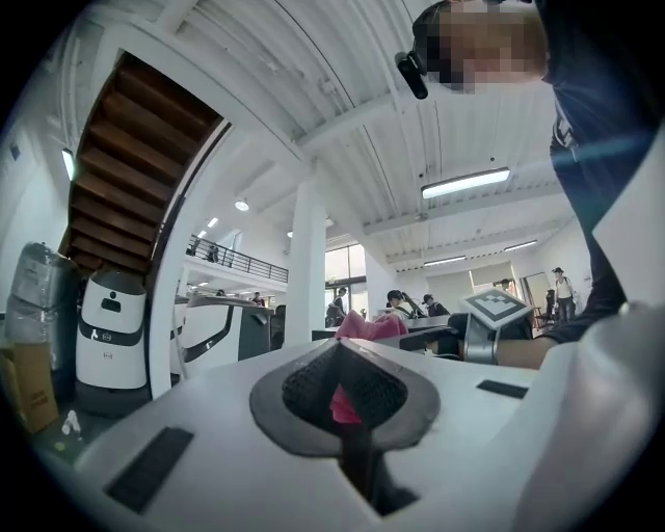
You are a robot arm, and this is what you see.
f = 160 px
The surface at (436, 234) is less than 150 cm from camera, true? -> no
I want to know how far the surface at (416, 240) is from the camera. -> Somewhere near 355.9 cm.
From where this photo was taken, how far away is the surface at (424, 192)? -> About 164.0 cm.
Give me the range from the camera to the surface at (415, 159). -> Maybe 156.8 cm.
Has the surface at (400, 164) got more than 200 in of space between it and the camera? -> no
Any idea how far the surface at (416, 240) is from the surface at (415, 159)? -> Looks like 233.7 cm.
